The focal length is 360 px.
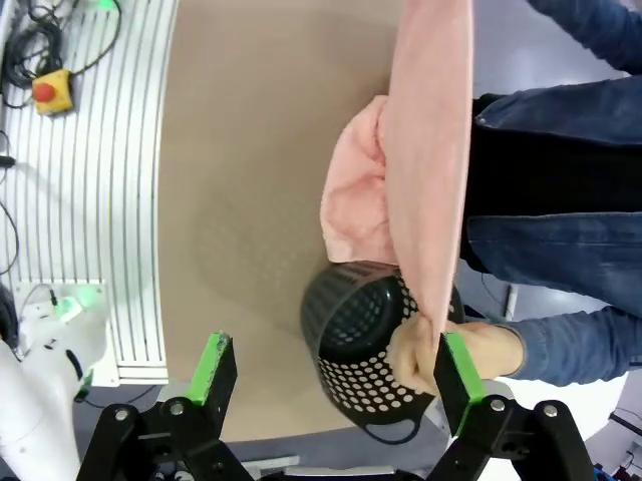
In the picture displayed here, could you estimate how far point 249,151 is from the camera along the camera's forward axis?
22.75 inches

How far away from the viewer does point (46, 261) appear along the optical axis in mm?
610

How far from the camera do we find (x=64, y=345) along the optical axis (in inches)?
19.64

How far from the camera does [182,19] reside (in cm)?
50.2

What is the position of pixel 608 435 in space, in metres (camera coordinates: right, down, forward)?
(2.706, 1.783, 2.286)

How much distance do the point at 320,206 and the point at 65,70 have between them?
58.5cm

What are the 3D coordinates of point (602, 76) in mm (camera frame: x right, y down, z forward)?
(2327, -1417, 2102)

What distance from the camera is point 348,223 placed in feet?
2.135

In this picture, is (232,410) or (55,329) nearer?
(55,329)

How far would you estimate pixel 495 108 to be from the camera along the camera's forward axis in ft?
1.999

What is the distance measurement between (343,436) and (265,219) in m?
1.617

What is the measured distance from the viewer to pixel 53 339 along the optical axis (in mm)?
492

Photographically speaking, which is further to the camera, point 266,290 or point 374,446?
point 374,446

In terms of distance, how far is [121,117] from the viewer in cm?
62.3

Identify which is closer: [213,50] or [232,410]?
[213,50]

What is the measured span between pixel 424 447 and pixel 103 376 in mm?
2002

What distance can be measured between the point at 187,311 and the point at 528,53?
238.1cm

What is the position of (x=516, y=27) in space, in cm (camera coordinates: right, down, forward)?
(122.5, -138.8, 175.1)

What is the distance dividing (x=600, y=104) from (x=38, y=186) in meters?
1.051

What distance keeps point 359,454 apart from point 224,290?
5.655ft

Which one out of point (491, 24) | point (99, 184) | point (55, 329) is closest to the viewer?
point (55, 329)

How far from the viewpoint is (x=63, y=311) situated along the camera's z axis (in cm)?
58.9

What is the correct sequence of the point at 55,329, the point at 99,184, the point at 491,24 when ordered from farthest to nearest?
the point at 491,24 → the point at 99,184 → the point at 55,329
